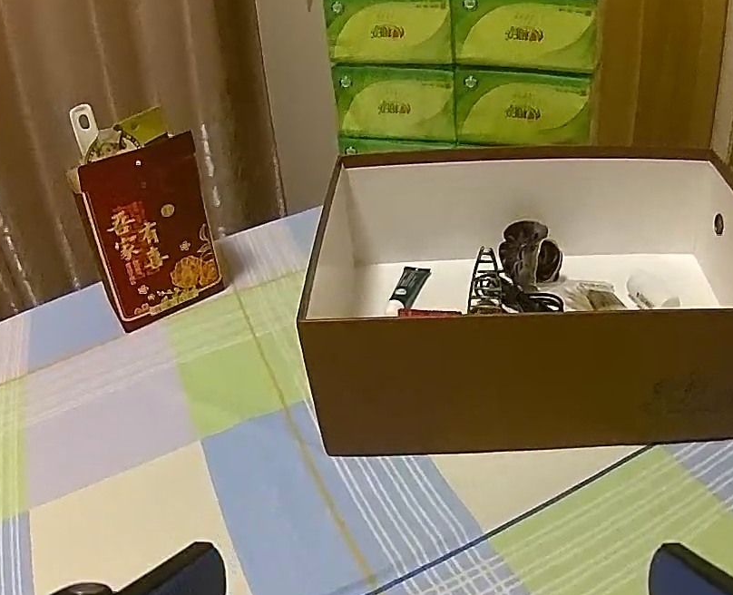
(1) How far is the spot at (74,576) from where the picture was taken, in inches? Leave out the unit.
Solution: 15.4
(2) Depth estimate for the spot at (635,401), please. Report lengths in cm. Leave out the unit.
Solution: 40.9
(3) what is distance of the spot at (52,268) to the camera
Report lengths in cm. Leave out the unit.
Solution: 146.7
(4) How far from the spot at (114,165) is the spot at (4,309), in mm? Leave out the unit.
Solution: 1119
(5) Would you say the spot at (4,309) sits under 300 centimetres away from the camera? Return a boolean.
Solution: True
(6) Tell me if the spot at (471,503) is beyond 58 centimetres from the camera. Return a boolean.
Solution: False
